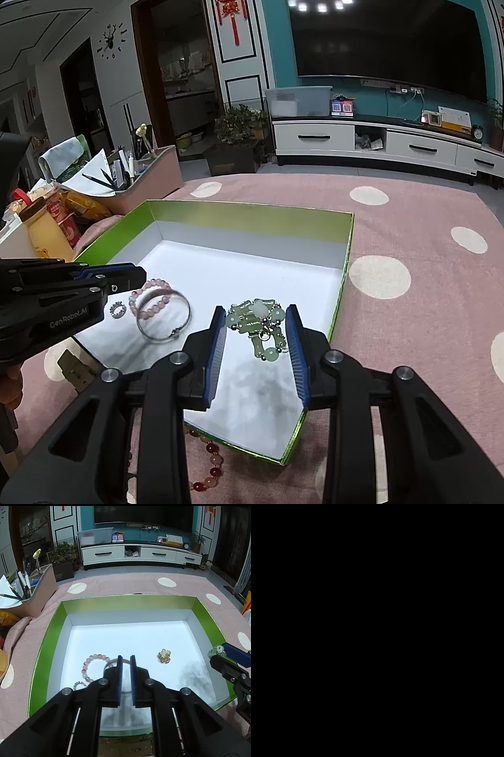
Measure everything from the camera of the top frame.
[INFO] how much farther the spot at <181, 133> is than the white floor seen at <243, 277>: 259.8 cm.
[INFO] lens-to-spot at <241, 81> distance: 167.4 cm.
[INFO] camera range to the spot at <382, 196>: 36.7 cm.
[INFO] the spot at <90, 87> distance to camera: 258.0 cm.
